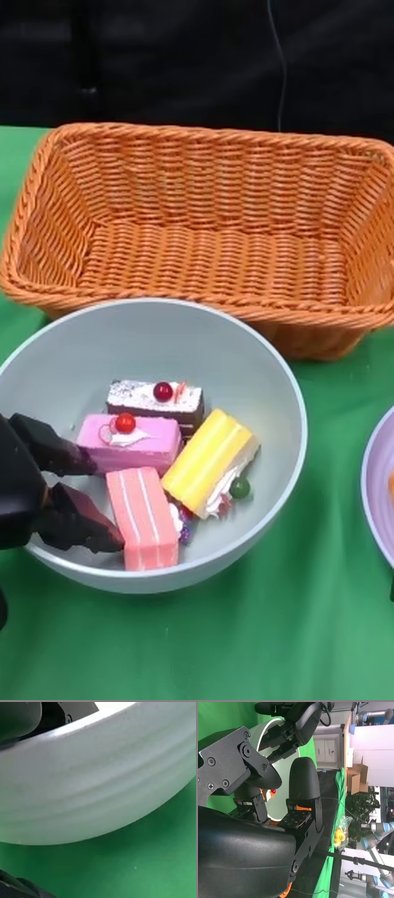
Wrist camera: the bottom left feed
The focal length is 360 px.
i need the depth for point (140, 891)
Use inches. 6.6 in
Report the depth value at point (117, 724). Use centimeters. 10.2 cm
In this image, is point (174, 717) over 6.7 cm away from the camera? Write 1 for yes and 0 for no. 1
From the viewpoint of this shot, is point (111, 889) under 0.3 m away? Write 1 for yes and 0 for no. 1
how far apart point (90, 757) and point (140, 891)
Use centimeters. 8.6 cm
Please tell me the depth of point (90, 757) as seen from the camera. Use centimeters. 10.4 cm
